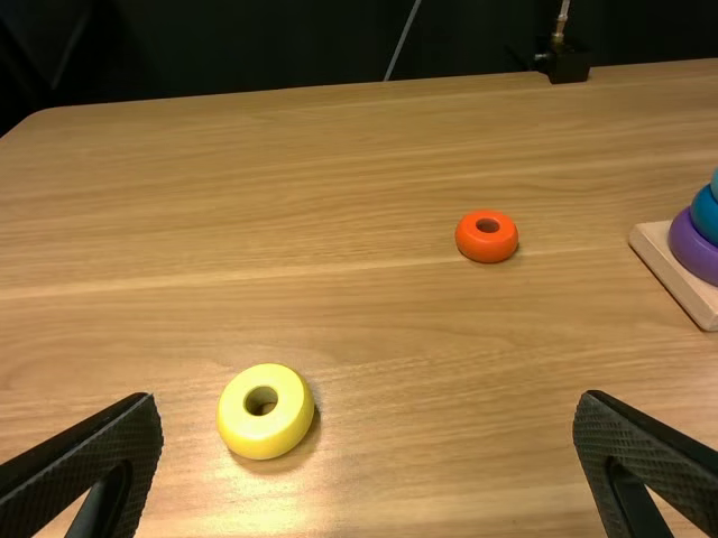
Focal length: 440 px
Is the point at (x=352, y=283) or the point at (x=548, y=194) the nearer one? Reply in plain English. Of the point at (x=352, y=283) and the point at (x=548, y=194), the shallower in depth is the point at (x=352, y=283).
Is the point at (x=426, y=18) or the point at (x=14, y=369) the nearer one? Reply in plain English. Of the point at (x=426, y=18) and the point at (x=14, y=369), the shallower in depth is the point at (x=14, y=369).
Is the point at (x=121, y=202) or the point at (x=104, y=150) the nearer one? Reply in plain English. Of the point at (x=121, y=202) and the point at (x=104, y=150), the shallower in depth is the point at (x=121, y=202).
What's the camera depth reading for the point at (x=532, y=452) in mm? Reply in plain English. In this image, the depth of the point at (x=532, y=452) is roughly 209 millimetres.
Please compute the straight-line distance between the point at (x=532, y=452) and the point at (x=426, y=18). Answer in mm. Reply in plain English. Straight-line distance, the point at (x=532, y=452) to the point at (x=426, y=18): 587 millimetres.
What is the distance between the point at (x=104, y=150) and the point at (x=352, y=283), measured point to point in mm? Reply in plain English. Measured in 3D, the distance from the point at (x=104, y=150) to the point at (x=352, y=283) is 349 millimetres.
